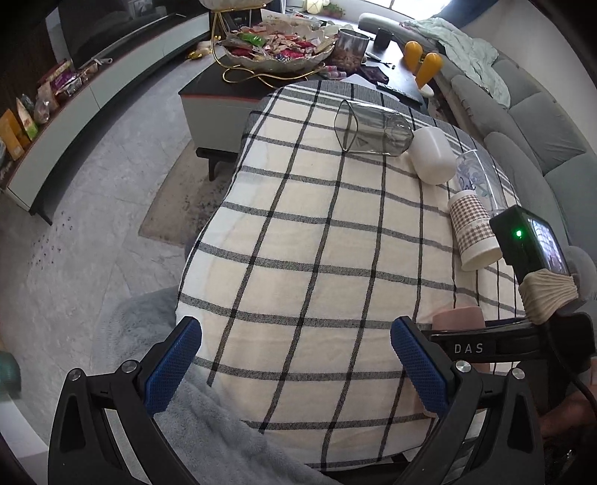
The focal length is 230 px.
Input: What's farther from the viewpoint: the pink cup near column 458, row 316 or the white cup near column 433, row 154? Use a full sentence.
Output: Looking at the pink cup near column 458, row 316 and the white cup near column 433, row 154, the one further back is the white cup.
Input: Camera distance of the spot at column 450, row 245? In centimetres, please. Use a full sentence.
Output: The camera's distance to the spot at column 450, row 245 comes out to 25.7 centimeters.
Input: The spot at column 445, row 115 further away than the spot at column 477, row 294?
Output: yes
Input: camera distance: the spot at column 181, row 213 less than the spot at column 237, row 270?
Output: no
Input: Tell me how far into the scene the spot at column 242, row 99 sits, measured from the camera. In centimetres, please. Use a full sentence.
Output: The depth at the spot at column 242, row 99 is 44.0 centimeters.
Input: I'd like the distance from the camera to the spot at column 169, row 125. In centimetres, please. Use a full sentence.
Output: The camera sees the spot at column 169, row 125 at a depth of 91.2 centimeters.
